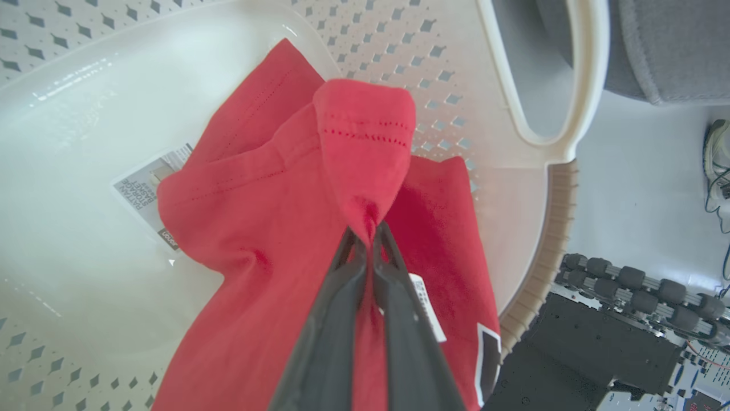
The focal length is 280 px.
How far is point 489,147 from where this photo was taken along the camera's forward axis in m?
0.14

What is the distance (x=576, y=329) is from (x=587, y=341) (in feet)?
0.06

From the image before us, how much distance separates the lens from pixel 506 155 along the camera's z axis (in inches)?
5.28

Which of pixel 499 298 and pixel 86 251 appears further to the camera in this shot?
pixel 86 251

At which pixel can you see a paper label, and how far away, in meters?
[145, 188], 0.184 meters

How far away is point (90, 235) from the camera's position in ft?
0.58

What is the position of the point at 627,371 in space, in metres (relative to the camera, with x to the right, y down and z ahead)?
(0.314, 0.186, 0.316)

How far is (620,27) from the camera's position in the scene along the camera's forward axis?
189 millimetres

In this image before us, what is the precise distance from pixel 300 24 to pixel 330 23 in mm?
28

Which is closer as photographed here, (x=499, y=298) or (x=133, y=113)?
(x=499, y=298)

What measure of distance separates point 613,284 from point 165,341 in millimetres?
494

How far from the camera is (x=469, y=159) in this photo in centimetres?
15.0

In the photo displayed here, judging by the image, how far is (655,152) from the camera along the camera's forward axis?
2.027 feet

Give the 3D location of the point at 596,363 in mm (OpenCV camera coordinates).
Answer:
(291, 185, 338)

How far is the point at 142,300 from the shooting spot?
0.647ft

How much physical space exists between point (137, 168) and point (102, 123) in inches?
1.27

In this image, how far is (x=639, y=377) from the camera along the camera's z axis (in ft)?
1.01

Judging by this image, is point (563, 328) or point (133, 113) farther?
point (563, 328)
